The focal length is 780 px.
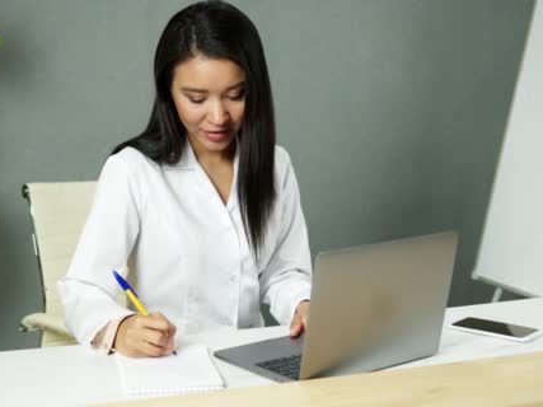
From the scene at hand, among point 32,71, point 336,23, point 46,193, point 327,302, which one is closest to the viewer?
point 327,302

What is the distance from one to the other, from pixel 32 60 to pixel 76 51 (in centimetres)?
18

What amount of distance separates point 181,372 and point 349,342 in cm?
29

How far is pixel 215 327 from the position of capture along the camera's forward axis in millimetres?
1841

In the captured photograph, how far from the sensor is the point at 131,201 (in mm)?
1738

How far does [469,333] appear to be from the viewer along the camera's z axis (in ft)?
5.66

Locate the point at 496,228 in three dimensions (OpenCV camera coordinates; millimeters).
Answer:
(927, 102, 3272)

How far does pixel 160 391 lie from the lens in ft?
4.07

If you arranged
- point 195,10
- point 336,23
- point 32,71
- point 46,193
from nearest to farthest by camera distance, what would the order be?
point 195,10 < point 46,193 < point 32,71 < point 336,23

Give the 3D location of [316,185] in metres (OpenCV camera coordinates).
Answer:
(0.21, -0.09, 3.72)

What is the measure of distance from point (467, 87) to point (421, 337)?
278 centimetres

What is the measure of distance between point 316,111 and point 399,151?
539 mm

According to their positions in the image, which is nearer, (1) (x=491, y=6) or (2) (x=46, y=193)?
(2) (x=46, y=193)

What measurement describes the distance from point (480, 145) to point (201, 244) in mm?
2691

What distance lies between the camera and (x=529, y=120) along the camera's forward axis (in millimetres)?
3125

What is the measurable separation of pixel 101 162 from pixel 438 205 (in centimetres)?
184

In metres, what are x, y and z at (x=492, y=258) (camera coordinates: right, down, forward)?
(0.91, 0.23, 3.28)

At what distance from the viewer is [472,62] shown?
13.2 ft

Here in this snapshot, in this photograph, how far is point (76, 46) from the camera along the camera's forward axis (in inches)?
118

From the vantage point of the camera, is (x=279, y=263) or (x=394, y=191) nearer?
(x=279, y=263)

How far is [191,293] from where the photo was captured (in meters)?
1.81

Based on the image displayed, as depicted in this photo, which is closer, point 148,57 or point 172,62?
point 172,62

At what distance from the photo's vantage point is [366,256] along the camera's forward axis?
1.25 meters
